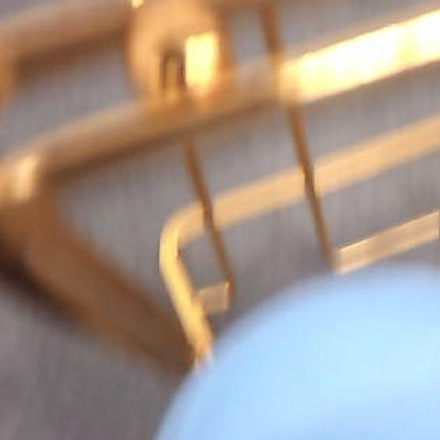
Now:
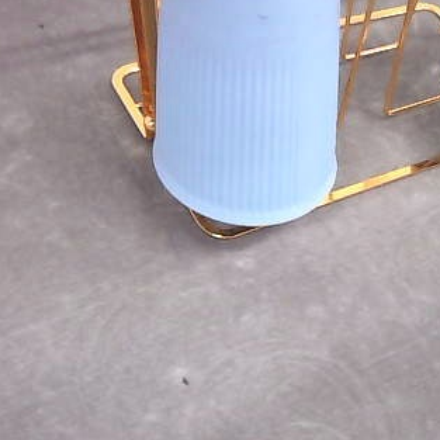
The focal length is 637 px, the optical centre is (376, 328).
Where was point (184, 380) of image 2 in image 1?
out of view
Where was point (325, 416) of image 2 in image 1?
out of view
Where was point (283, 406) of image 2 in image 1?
out of view
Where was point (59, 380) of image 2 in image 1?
out of view
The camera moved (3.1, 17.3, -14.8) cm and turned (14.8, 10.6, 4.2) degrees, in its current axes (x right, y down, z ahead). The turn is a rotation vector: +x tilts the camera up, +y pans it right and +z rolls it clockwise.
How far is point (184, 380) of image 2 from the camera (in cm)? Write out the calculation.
In image 1: out of view, so can't triangulate
Depth ≈ 28.7 cm
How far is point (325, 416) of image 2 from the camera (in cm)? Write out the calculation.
In image 1: out of view, so can't triangulate
Depth ≈ 29.3 cm
